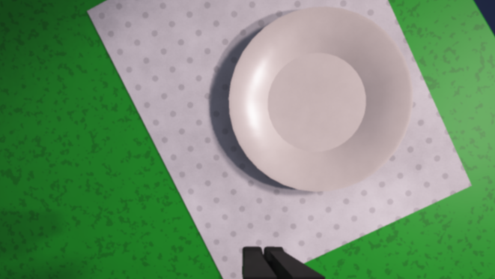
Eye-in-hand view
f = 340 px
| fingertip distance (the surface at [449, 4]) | 273 mm. |
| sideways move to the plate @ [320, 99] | 64 mm right. |
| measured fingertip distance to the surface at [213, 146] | 150 mm. |
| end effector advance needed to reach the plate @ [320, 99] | 139 mm. |
